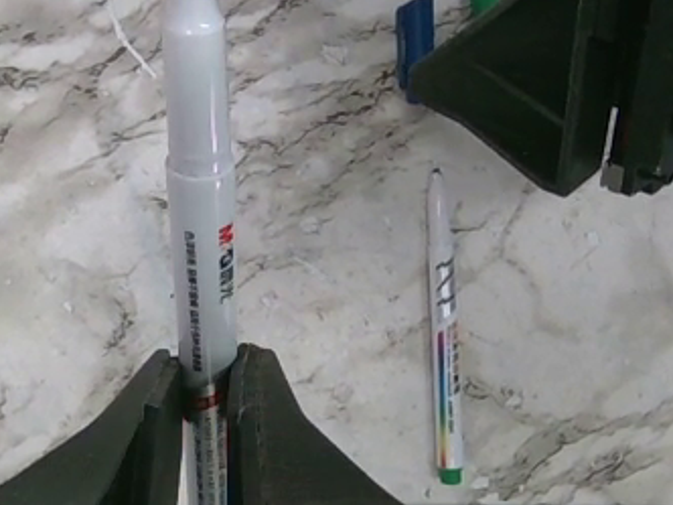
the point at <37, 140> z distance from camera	28.0 centimeters
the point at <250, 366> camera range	13.0 centimeters
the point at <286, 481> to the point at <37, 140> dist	23.1 centimeters
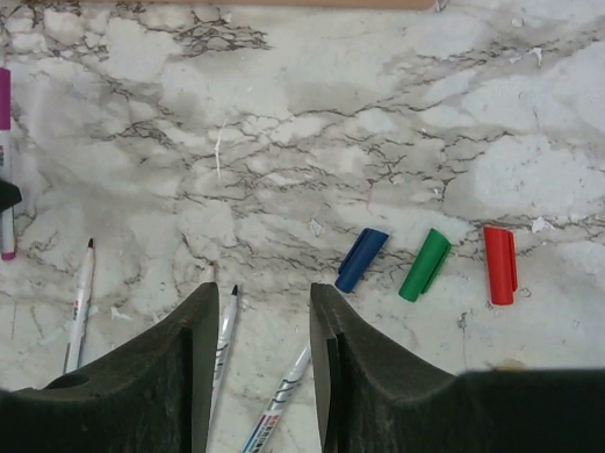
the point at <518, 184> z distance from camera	24.8 centimeters
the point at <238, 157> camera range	29.2 centimeters
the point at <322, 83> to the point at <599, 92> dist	14.6 centimeters
